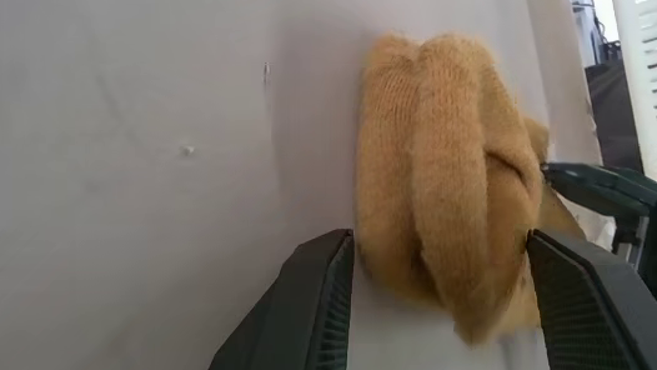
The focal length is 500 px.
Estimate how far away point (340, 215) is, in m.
0.10
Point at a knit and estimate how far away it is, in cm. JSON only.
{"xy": [451, 190], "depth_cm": 9.1}
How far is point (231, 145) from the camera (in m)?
0.08
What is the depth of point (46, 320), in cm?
5.6
